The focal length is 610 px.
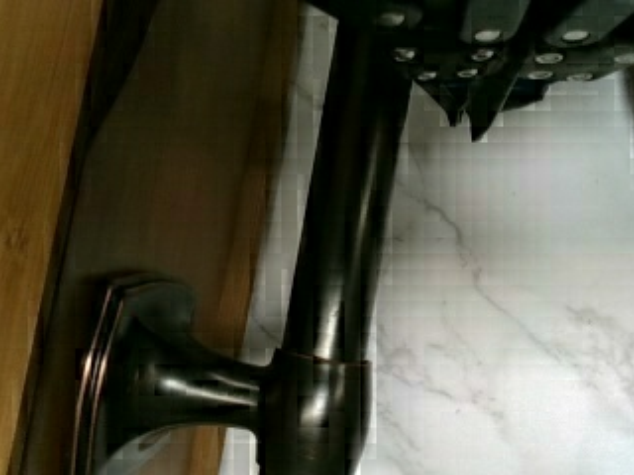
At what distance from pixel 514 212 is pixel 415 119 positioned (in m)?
0.054

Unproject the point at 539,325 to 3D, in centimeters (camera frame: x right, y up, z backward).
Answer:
(8.4, -3.3, -22.8)

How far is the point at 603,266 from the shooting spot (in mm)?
226

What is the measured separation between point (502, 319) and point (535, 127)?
0.076 m

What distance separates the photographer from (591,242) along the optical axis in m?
0.227

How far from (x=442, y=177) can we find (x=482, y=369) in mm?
76

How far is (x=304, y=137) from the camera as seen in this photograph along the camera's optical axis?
24.1cm

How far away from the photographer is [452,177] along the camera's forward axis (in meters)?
0.239

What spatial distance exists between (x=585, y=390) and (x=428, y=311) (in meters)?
0.064

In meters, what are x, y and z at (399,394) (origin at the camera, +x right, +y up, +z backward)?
(0.032, -0.061, -0.235)

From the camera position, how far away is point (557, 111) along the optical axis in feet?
0.766

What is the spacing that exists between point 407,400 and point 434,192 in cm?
8.1

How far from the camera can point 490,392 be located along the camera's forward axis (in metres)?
0.229

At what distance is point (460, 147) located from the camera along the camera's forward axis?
23.9 centimetres

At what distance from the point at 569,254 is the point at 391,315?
0.072 meters

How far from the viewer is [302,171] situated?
24.0cm

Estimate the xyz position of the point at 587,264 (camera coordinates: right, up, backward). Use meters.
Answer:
(0.102, -0.010, -0.227)

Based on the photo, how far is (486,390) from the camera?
229 millimetres
